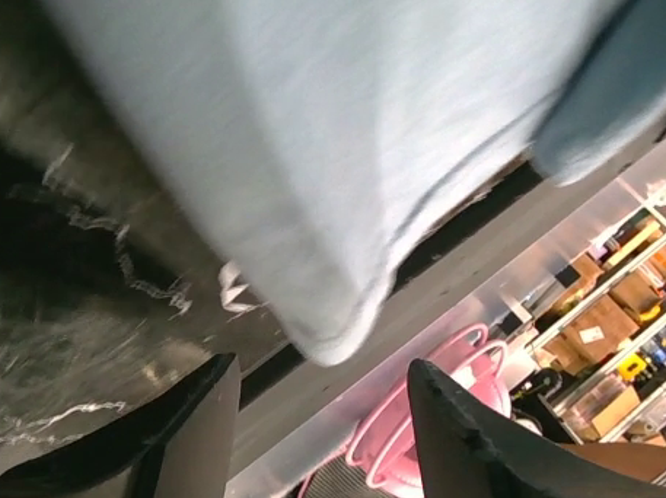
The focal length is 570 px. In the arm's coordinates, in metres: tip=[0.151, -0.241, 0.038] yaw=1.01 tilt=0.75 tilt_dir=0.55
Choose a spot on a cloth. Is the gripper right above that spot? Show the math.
Cloth: at (322, 92)
Spot straight below the gripper: (303, 344)
Gap right in the picture ≈ 0.017 m
Gap up in the picture ≈ 0.070 m
Picture right, in the arm's axes = (cos(yaw), sin(yaw)) = (cos(1.01), sin(1.01)) = (0.532, 0.847)
Picture up, in the arm's axes = (-sin(yaw), cos(yaw)) = (-0.847, 0.532)
Move = gap right × picture right + gap up × picture up = 0.017 × (0.532, 0.847) + 0.070 × (-0.847, 0.532) = (-0.050, 0.052) m
New position = tip + move = (0.151, -0.241) + (-0.050, 0.052) = (0.101, -0.189) m
Length of the move = √((-0.050)² + 0.052²) = 0.072 m
Lined up (within 0.02 m)? 0.072 ≥ 0.02, so no
